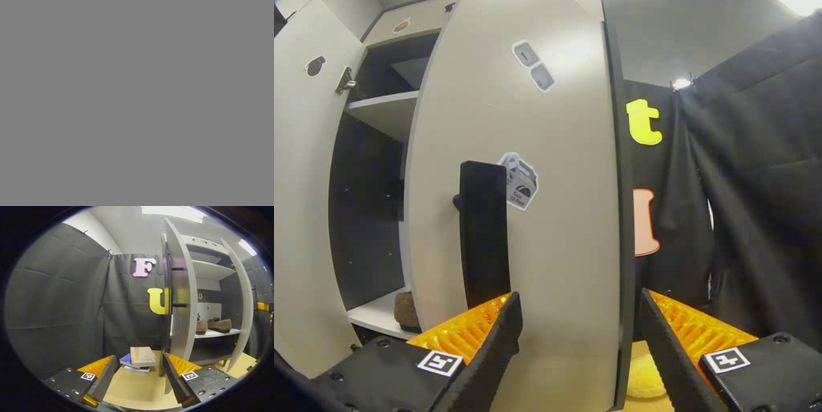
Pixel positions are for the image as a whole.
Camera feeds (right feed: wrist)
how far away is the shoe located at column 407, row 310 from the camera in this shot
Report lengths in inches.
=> 13.1
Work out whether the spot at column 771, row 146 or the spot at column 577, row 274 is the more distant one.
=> spot at column 771, row 146
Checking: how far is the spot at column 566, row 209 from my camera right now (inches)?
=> 11.3
